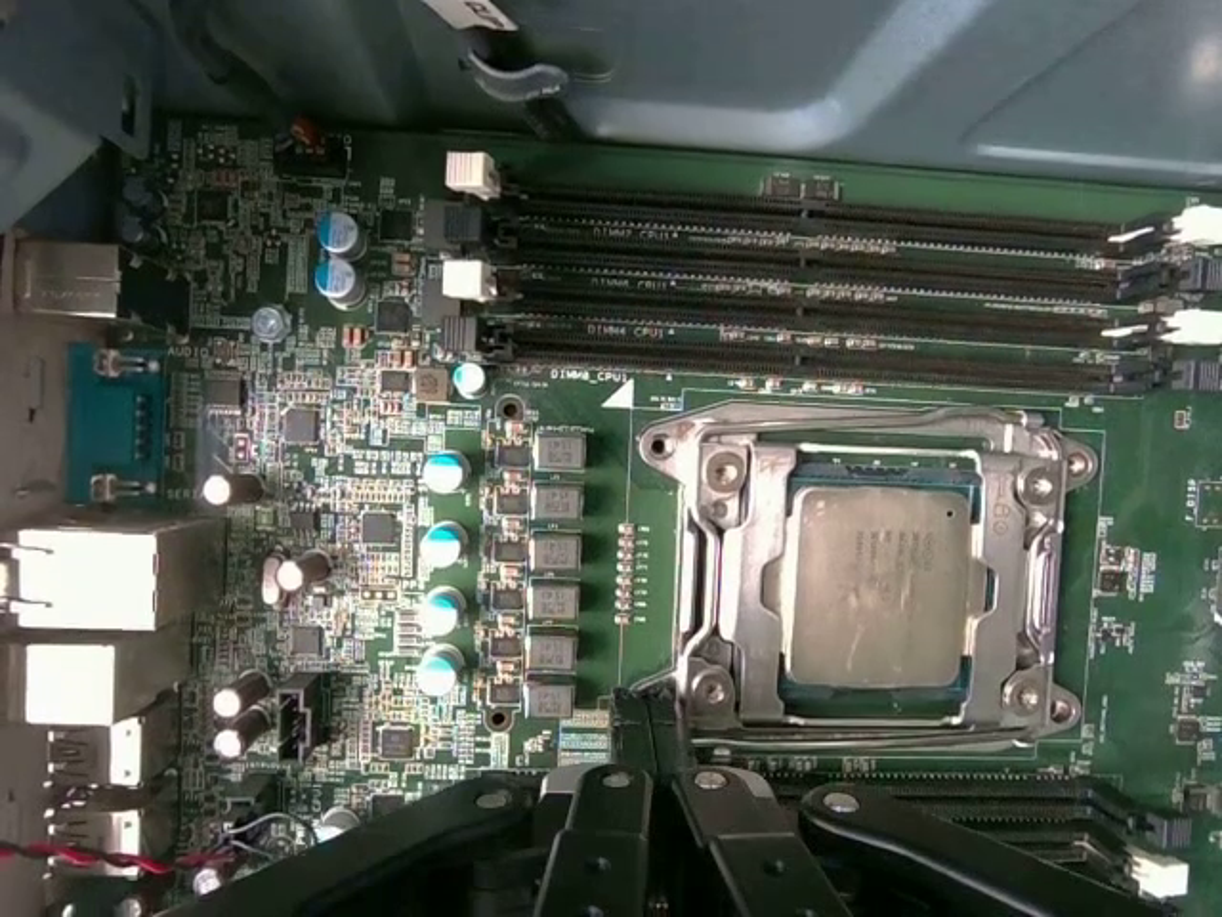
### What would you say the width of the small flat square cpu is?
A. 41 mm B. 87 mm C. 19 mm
A

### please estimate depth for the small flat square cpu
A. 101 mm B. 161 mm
B

